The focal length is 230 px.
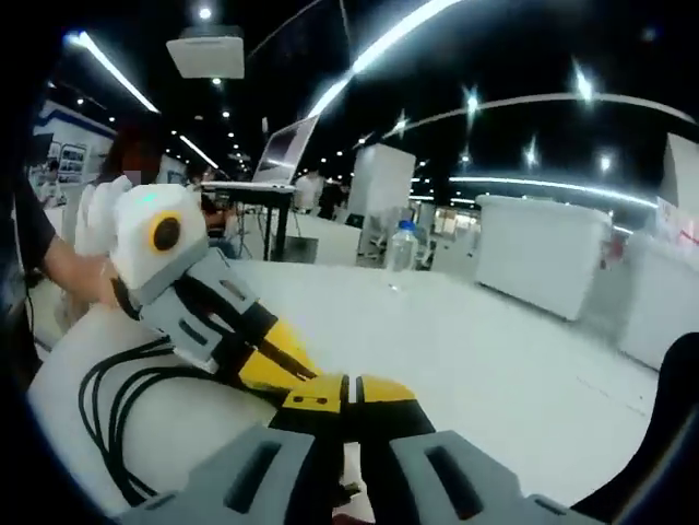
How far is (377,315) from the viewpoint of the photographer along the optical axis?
328mm

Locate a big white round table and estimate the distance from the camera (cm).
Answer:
(513, 329), 33.4 cm

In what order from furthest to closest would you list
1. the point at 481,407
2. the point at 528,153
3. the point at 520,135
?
the point at 528,153 > the point at 520,135 > the point at 481,407

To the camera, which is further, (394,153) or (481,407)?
(394,153)

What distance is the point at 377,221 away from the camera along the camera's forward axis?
443.4 centimetres

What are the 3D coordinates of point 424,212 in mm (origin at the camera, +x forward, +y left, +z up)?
(4762, -1391, 1084)

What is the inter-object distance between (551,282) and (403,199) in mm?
4491

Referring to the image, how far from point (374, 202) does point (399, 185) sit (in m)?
0.673

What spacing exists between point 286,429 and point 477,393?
0.636 ft

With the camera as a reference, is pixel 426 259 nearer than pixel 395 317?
No

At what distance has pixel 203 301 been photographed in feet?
0.485

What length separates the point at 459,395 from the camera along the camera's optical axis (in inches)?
6.73

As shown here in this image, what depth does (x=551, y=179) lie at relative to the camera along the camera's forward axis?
315.9 centimetres

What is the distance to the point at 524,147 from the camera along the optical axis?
293.9 cm

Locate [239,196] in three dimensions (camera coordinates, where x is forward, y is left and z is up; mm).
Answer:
(597, 353, 197)

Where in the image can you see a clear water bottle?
[403,245]

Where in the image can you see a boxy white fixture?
(206, 53)

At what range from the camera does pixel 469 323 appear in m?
0.348

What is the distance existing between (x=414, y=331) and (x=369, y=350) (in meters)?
0.086

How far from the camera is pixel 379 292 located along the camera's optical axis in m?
0.441
